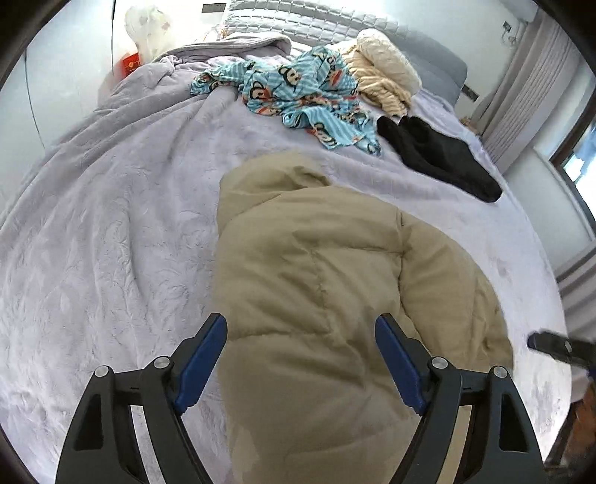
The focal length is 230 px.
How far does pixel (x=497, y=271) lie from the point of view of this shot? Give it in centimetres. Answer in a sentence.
Pixel (x=497, y=271) sits 40.5 centimetres from the camera.
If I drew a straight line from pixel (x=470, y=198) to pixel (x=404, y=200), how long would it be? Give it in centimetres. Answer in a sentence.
Measured in 3D, the distance from pixel (x=470, y=198) to pixel (x=404, y=200) is 34.6 centimetres.
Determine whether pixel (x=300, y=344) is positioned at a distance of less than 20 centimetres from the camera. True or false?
True
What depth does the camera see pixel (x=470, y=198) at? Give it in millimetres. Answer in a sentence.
From where the picture was taken, pixel (x=470, y=198) is about 548 millimetres away.
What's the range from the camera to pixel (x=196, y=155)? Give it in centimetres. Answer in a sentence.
Relative to the camera, pixel (x=196, y=155) sits at a depth of 33.9 centimetres.
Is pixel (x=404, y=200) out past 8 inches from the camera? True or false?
True
